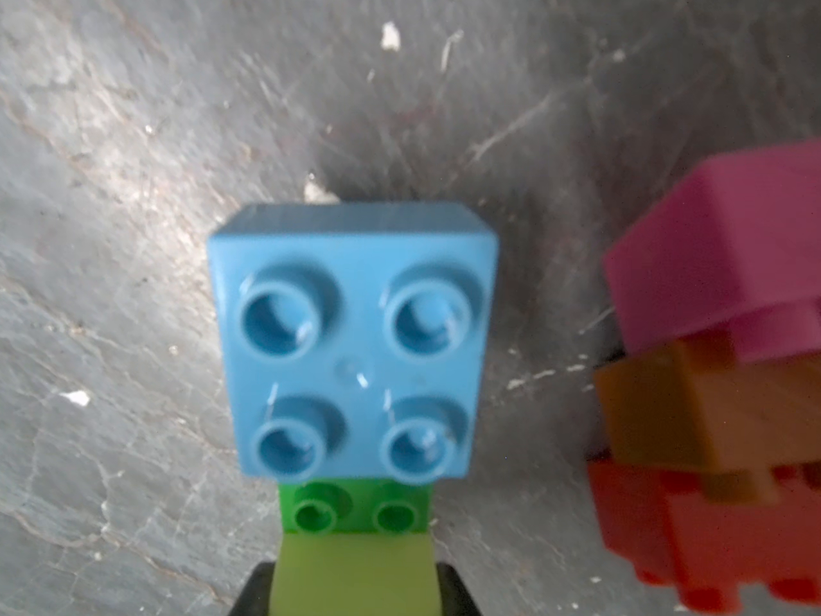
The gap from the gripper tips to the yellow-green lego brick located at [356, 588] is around 1.7 centimeters.
